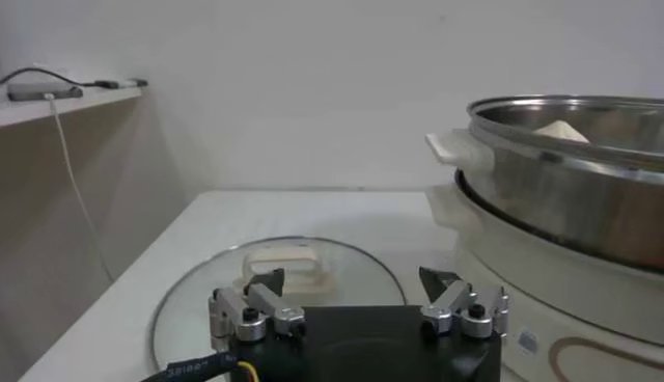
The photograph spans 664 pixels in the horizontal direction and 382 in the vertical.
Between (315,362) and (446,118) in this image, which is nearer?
(315,362)

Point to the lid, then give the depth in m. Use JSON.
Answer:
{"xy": [302, 272], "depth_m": 0.377}

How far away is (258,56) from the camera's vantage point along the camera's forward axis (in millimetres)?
612

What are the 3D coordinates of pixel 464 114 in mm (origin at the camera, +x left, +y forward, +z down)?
(-242, 639, -149)

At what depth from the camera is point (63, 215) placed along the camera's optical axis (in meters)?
0.748

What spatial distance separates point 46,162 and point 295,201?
21.00 inches

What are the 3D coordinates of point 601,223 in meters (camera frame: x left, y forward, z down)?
(-0.168, 0.213, 0.019)

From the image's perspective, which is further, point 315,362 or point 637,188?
point 637,188

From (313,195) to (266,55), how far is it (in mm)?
273

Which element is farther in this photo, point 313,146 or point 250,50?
point 313,146

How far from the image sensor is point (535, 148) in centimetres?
23.4

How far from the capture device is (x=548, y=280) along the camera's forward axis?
9.79 inches

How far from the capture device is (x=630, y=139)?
0.396 m

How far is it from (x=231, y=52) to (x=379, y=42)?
0.264 meters

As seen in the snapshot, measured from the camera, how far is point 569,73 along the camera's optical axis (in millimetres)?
602

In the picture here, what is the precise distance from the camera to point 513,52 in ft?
1.945

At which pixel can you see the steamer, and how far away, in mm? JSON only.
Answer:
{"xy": [581, 166], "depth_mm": 212}

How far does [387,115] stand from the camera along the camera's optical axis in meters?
0.647

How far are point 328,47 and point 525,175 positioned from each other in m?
0.460
